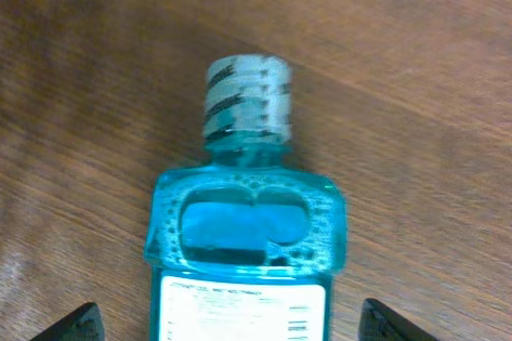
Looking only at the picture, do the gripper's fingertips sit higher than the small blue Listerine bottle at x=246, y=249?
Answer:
No
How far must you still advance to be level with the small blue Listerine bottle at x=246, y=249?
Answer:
Approx. 2.4 cm
